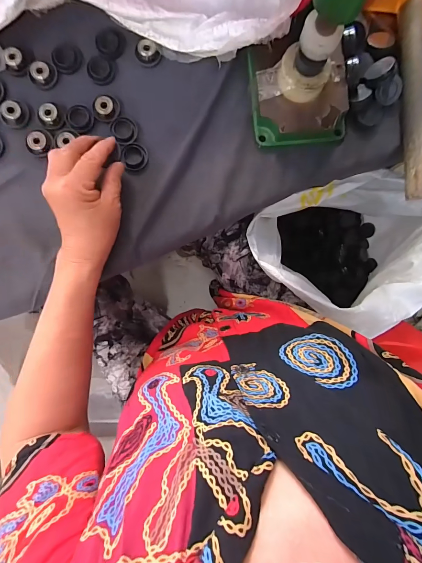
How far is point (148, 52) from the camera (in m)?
0.360
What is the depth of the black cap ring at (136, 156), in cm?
36.9
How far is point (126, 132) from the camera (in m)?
0.366
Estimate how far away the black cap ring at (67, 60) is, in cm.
36.3
